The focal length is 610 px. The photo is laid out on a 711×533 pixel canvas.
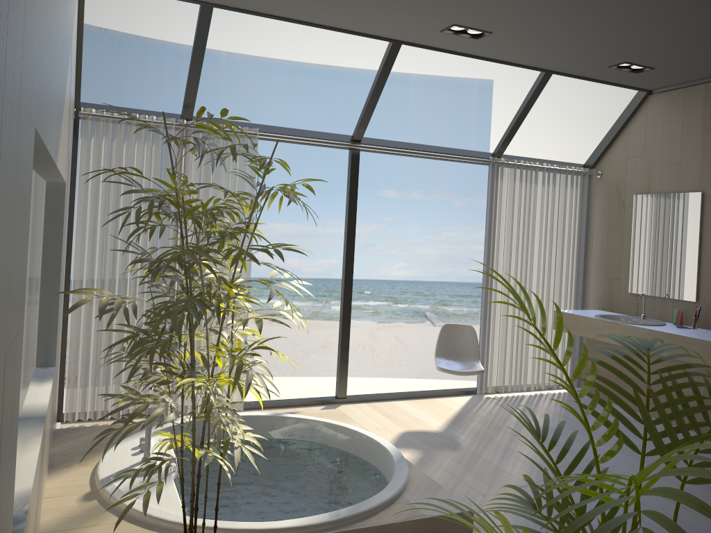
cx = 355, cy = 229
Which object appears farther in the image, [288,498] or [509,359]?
[509,359]

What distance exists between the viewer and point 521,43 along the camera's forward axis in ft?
14.0

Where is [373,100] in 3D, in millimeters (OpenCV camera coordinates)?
(141, -989, 4696)

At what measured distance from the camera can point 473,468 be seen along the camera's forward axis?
371 cm

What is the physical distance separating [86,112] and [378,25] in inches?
79.2

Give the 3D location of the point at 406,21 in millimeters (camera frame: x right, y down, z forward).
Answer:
(328, -1340, 3950)

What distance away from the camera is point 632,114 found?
5.51 meters

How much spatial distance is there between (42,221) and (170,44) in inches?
510

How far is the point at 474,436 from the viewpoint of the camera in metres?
4.29

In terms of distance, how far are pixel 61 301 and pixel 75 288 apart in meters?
0.46

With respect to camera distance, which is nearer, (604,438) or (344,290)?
(604,438)

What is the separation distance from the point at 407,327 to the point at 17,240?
15.2 meters

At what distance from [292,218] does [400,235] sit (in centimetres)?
279

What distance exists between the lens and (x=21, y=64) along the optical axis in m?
0.92

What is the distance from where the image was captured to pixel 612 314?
217 inches

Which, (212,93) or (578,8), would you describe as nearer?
(578,8)

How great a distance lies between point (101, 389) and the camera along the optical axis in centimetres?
415

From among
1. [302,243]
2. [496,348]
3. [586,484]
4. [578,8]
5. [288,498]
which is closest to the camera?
[586,484]

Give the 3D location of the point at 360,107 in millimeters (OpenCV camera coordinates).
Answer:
(132, -3114, 15630)

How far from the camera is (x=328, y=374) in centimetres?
1553

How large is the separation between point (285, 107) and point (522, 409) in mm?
11529

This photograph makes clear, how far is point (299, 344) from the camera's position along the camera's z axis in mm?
15366

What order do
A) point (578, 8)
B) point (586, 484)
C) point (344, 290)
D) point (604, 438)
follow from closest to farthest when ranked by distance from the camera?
point (586, 484) → point (604, 438) → point (578, 8) → point (344, 290)
